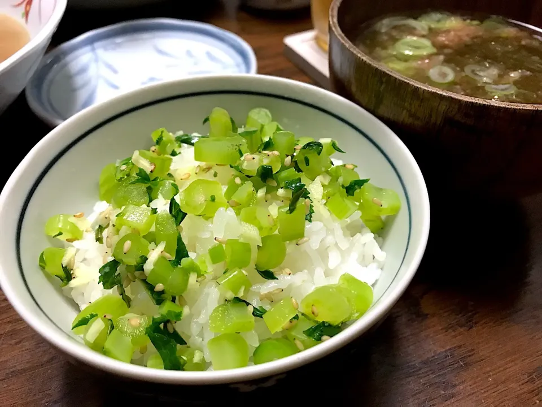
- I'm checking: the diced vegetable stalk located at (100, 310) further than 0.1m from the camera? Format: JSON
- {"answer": true}
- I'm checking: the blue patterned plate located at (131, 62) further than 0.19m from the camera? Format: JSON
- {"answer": true}
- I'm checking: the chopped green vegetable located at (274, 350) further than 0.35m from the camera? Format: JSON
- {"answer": false}
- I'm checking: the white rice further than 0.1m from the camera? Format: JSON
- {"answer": true}
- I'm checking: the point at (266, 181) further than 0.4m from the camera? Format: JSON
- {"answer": false}
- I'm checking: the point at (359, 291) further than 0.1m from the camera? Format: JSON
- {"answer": true}
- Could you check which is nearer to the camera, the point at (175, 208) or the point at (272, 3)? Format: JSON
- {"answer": "point at (175, 208)"}
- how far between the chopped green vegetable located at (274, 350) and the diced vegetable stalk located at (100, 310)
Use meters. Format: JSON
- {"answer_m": 0.049}
